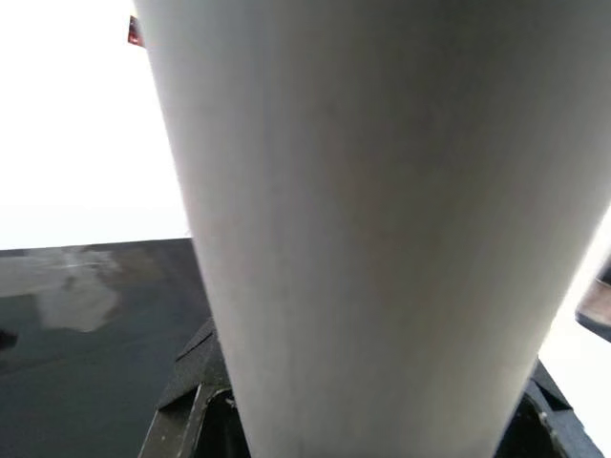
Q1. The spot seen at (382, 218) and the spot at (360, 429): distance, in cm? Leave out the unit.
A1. 4

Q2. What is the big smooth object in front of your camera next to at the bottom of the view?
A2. Your black gripper parts

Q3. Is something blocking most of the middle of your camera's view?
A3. Yes, a large grey object

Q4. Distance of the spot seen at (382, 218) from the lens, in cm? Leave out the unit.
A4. 4

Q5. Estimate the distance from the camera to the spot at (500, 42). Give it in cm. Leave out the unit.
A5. 4

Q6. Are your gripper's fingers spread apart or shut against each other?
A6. Spread apart

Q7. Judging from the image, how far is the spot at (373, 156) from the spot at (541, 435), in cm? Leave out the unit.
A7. 6

